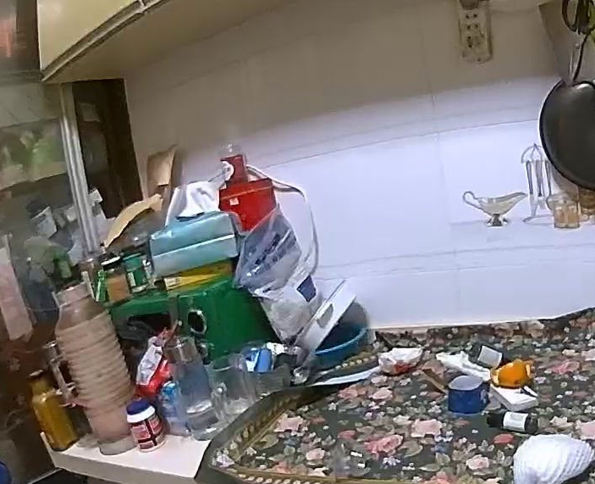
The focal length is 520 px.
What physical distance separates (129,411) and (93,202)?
0.59 meters

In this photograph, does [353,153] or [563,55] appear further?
[353,153]

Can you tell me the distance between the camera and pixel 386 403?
33.29 inches

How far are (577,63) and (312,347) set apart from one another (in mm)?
742

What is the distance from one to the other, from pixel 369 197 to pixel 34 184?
2.617ft

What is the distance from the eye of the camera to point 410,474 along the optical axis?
0.62 meters

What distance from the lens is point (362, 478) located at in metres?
0.64

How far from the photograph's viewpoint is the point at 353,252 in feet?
3.77

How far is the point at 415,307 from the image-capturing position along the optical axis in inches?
43.48

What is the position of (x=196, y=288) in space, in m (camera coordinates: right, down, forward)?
(-0.201, 0.084, 1.022)

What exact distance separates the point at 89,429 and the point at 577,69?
1.21 m

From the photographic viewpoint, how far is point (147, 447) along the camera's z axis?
910 millimetres

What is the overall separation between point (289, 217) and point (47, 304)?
0.62 metres

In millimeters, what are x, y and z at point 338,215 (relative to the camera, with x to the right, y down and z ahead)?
(87, -57, 1147)

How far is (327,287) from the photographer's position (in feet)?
3.95

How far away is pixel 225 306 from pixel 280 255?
0.509ft

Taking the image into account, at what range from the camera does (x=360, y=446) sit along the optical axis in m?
0.73

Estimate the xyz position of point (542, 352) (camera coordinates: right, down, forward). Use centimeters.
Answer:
(46.3, 20.2, 89.6)

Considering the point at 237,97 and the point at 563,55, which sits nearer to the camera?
the point at 563,55

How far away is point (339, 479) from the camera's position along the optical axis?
25.77 inches

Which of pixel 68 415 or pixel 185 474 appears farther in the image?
pixel 68 415

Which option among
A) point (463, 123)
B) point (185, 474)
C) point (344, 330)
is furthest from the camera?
point (344, 330)

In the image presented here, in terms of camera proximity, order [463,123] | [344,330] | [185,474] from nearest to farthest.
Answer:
[185,474], [463,123], [344,330]
